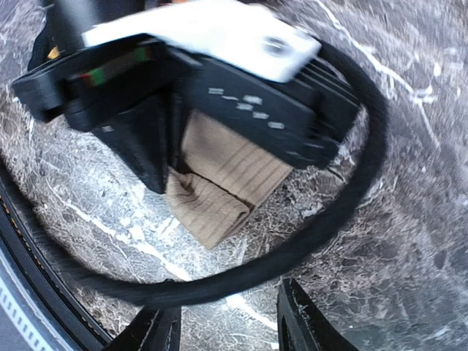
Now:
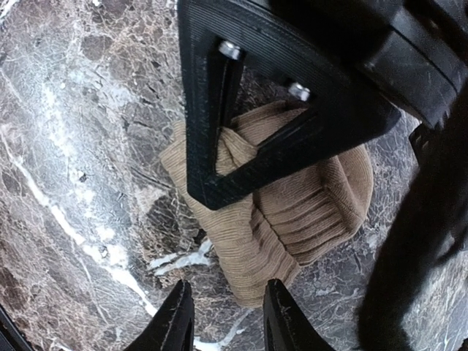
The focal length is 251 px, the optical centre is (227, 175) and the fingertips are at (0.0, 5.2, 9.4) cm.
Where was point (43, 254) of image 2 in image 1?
[96, 253]
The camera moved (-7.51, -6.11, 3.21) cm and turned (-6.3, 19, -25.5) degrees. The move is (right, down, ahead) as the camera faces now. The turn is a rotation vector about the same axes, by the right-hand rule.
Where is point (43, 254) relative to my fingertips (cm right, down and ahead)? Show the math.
In image 1: (96, 253)
Lens distortion: too large to triangulate
Depth by eye ≈ 10.6 cm
Right of the camera ≈ -10.0 cm
Down from the camera ≈ 4.3 cm
Offset = (right, down, depth) − fingertips = (-10.0, 4.3, 10.6) − (0.0, 5.2, 9.4) = (-10.0, -0.9, 1.2) cm
Between the fingers? no
